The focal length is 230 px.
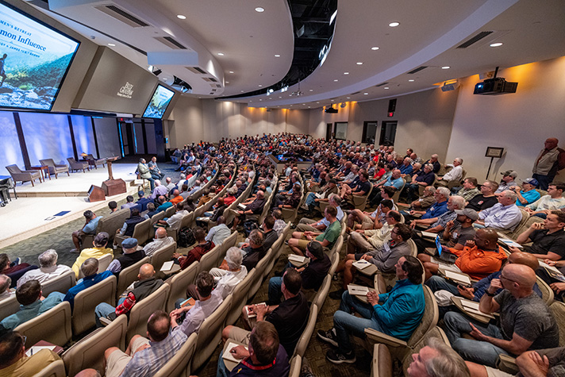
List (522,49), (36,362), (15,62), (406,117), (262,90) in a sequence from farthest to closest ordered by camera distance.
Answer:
(262,90) > (406,117) > (15,62) > (522,49) > (36,362)

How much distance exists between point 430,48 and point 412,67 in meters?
0.97

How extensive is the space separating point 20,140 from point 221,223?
11263 millimetres

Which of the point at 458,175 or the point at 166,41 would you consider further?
the point at 458,175

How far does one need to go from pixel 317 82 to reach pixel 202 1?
9.08 meters

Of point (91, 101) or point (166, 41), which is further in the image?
point (91, 101)

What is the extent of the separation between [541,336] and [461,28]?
16.9 feet

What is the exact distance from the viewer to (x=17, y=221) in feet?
20.1

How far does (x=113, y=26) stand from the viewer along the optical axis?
4.56 meters

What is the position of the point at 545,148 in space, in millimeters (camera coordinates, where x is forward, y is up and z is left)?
(5500, 949, -6165)

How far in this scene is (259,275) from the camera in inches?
122

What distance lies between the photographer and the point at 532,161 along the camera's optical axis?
6203 millimetres

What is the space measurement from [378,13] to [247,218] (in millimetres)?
4733

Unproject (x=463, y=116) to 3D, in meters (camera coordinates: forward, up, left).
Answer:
(8.60, 2.65, -6.62)

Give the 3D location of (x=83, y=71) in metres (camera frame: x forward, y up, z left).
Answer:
(7.89, 3.95, 6.68)

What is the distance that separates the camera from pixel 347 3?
3.92 m

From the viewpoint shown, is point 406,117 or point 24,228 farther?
point 406,117

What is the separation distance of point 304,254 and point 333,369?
175cm

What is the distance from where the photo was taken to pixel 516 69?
6.53 m

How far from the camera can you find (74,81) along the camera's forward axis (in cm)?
795

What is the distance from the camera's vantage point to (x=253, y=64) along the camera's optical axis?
8.69 m

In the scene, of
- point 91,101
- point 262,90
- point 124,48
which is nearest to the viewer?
point 124,48

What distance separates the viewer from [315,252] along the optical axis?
2764mm
